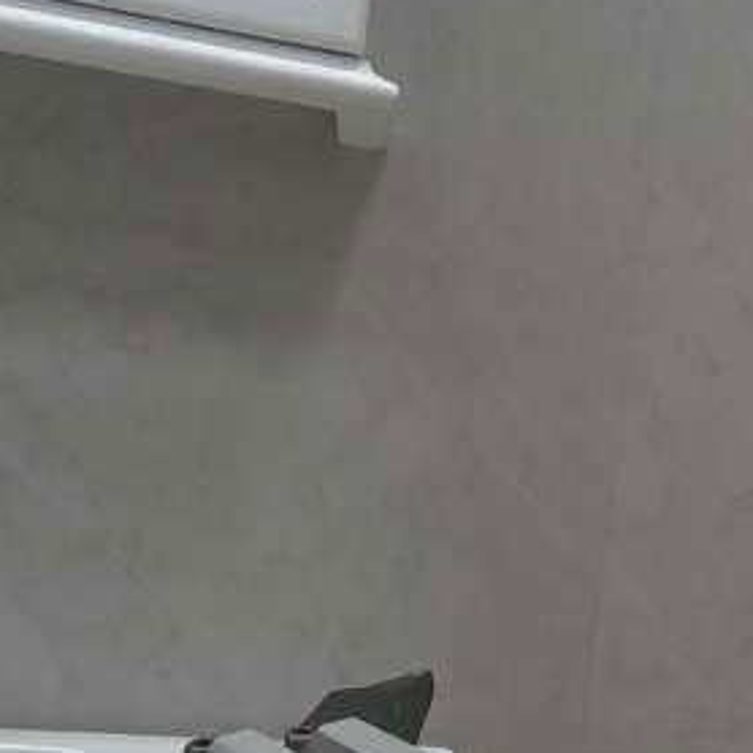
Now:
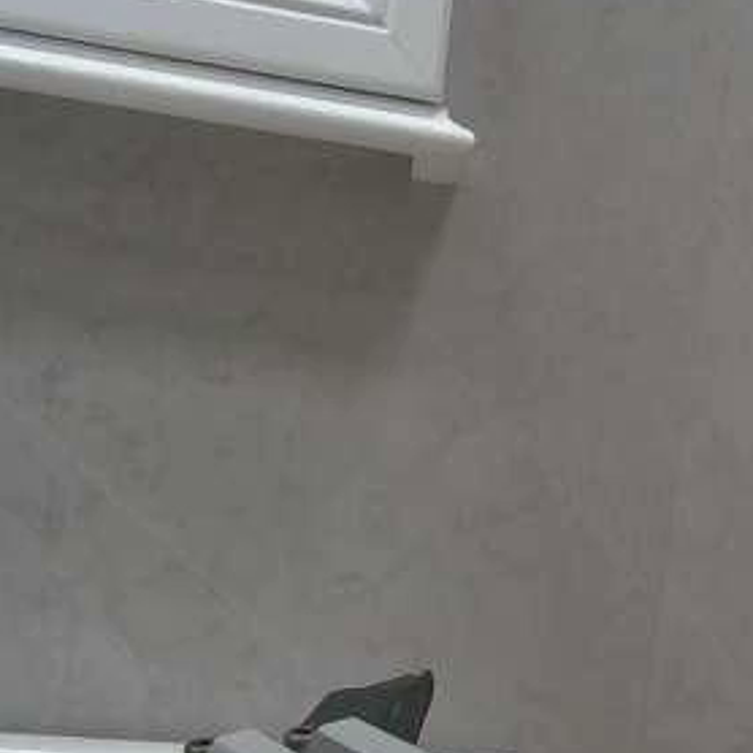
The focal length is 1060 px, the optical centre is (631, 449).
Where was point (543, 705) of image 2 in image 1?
[480, 691]
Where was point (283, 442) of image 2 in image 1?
[205, 417]
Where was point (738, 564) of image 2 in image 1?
[681, 544]
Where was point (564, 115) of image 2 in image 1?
[497, 79]
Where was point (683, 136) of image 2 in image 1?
[620, 102]
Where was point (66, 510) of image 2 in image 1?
out of view
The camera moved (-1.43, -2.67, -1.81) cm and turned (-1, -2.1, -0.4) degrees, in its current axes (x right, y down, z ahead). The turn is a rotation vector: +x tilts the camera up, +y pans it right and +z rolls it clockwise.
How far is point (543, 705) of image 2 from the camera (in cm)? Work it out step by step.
Match in image 1: (480, 691)
Lens distortion: small
Without the rotation = (480, 691) rotated by (1, 2.1, 0.4) degrees = (518, 670)
Parallax in y = 670 - 705 = -35 px
Pixels from centre = 670 - 449 = 221 px
Depth = (focal length * move down - pixels from centre * move ahead) / parallax = (1060 * (-2.67) - 221 * (-1.81)) / (-35) = (-2830.2 - (-400.01)) / (-35) = -2430.19 / (-35) = 69.4 cm
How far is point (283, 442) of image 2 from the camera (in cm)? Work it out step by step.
Match in image 1: (205, 417)
Lens distortion: small
Without the rotation = (205, 417) rotated by (1, 2.1, 0.4) degrees = (250, 396)
Parallax in y = 396 - 442 = -46 px
Pixels from centre = 396 - 449 = -53 px
Depth = (focal length * move down - pixels from centre * move ahead) / parallax = (1060 * (-2.67) - (-53) * (-1.81)) / (-46) = (-2830.2 - 95.93) / (-46) = -2926.13 / (-46) = 63.6 cm
